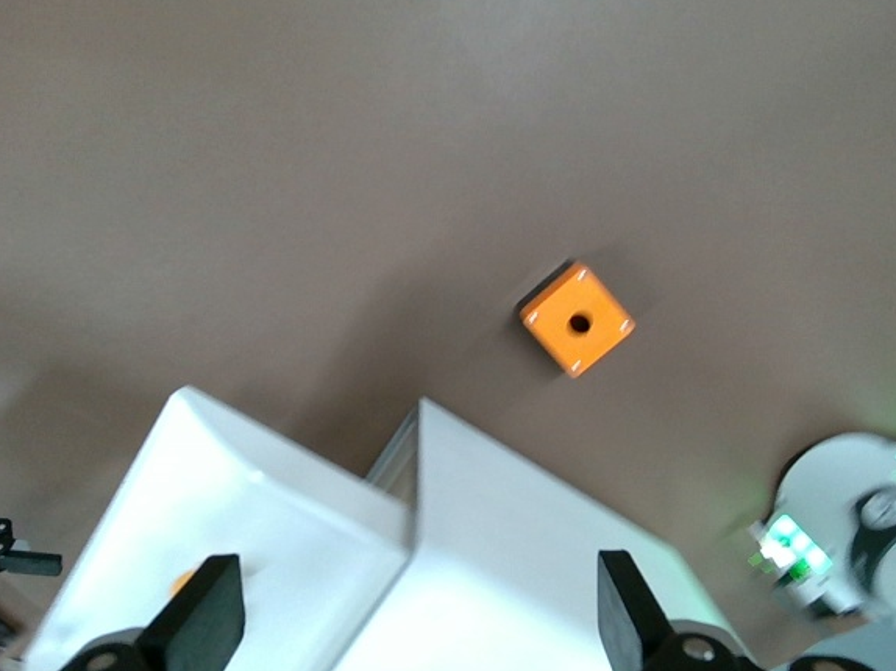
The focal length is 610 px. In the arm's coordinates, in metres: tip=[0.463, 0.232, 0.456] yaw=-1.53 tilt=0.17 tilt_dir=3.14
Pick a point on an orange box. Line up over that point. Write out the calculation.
Orange box: at (572, 315)
Where the gripper would land: (446, 273)
Gap right in the picture: about 0.115 m
Gap up in the picture: about -0.032 m
Picture right, in the arm's axes = (cos(yaw), sin(yaw)) = (cos(-1.53), sin(-1.53)) = (0.041, -0.999)
Picture up, in the arm's axes = (-sin(yaw), cos(yaw)) = (0.999, 0.041)
Move = gap right * picture right + gap up * picture up = 0.115 * (0.041, -0.999) + (-0.032) * (0.999, 0.041) = (-0.027, -0.116) m
New position = tip + move = (0.463, 0.232) + (-0.027, -0.116) = (0.436, 0.116) m
Length of the move = sqrt((-0.027)^2 + (-0.116)^2) = 0.119 m
Already lined up (within 0.02 m)? 0.119 >= 0.02, so no
